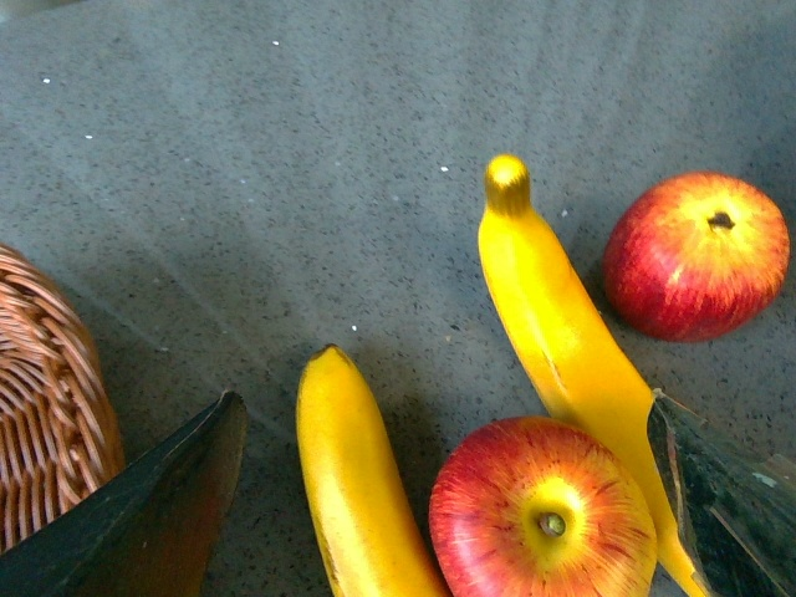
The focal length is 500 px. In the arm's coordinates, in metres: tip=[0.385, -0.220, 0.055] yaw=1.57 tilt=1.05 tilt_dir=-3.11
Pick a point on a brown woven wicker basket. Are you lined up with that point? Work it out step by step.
Brown woven wicker basket: at (59, 429)
Going straight down, the gripper lands at: (429, 481)
Error right in the image ~ -0.124 m
Error up in the image ~ 0.012 m
Image right, in the arm's axes = (cos(yaw), sin(yaw)) = (cos(1.57), sin(1.57)) = (0.001, 1.000)
Image up, in the arm's axes = (-sin(yaw), cos(yaw)) = (-1.000, 0.001)
Move = error right * image right + error up * image up = -0.124 * (0.001, 1.000) + 0.012 * (-1.000, 0.001) = (-0.012, -0.124) m
Goal = tip + move = (0.385, -0.220) + (-0.012, -0.124) = (0.373, -0.344) m
Distance to move = sqrt((-0.012)**2 + (-0.124)**2) = 0.125 m
Lined up (within 0.02 m)? 0.125 >= 0.02, so no
